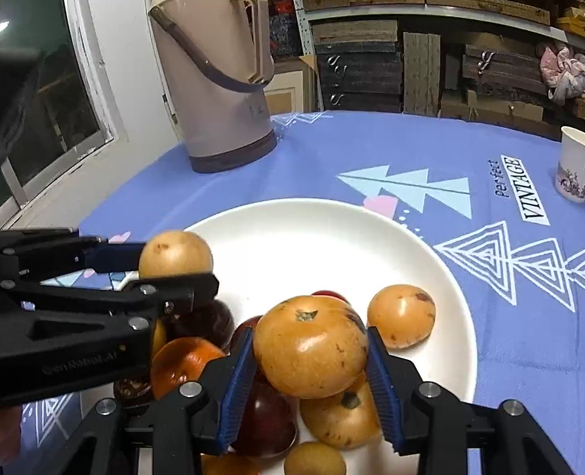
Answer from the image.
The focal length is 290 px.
The distance between the lens and the point at (367, 62) is 109.4 cm.
As far as I can tell, the point at (512, 305) is 16.6 cm from the camera.
When the point at (296, 86) and the point at (395, 270) are compared by camera distance, the farther is the point at (296, 86).
Relative to the camera, the point at (66, 253) sits at a depth of 12.5 cm.
In this image, the depth of the point at (434, 390) is roughly 6.9 cm.
